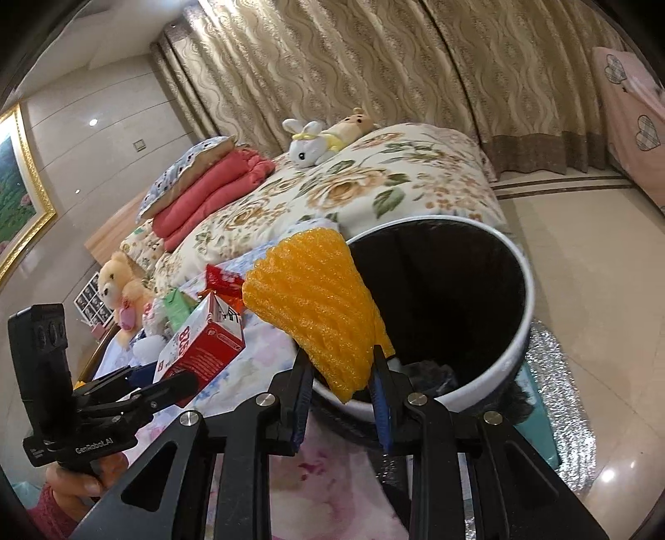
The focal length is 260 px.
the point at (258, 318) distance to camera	313 mm
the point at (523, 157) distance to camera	1084 mm
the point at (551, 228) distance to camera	789 mm
